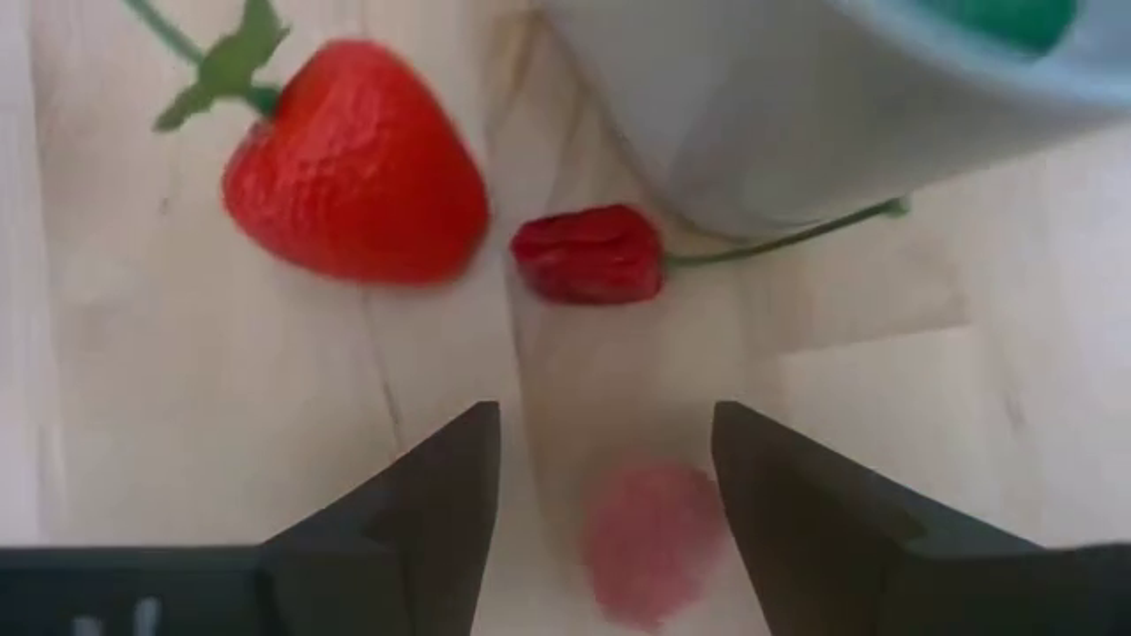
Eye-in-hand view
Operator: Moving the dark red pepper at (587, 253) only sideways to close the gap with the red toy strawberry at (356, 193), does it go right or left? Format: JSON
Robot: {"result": "left"}
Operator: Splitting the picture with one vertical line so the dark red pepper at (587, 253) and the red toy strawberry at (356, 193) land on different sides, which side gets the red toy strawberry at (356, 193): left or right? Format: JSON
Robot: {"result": "left"}
